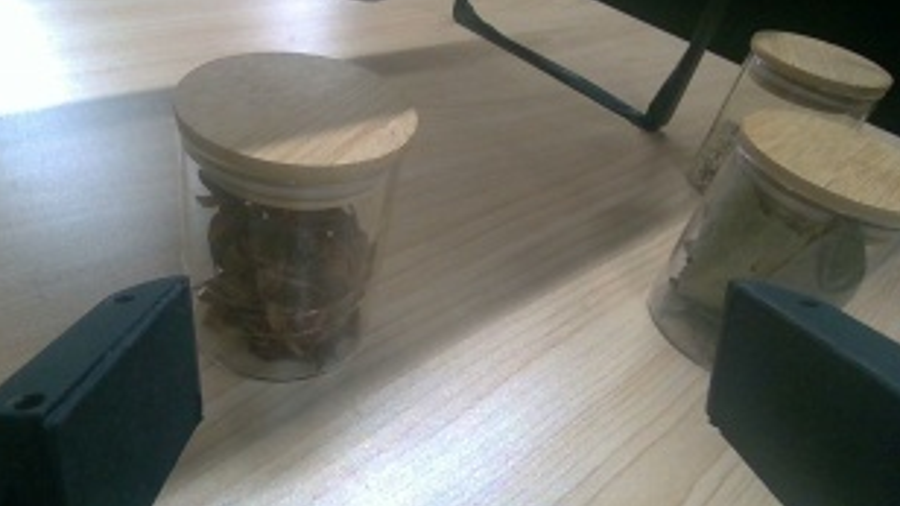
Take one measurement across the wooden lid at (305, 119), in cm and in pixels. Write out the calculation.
Real span ≈ 6.4 cm
Edges: (179, 119), (416, 119)
Span in pixels = 416 − 179 = 237 px
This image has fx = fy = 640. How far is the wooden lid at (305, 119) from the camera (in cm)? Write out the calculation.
Depth = focal length × real span / span in pixels = 640 × 6.4 / 237 = 17.3 cm
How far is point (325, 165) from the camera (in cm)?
15.6
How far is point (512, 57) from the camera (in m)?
0.47
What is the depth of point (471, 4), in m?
0.55
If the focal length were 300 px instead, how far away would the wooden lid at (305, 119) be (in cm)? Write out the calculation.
Depth = focal length × real span / span in pixels = 300 × 6.4 / 237 = 8.1 cm
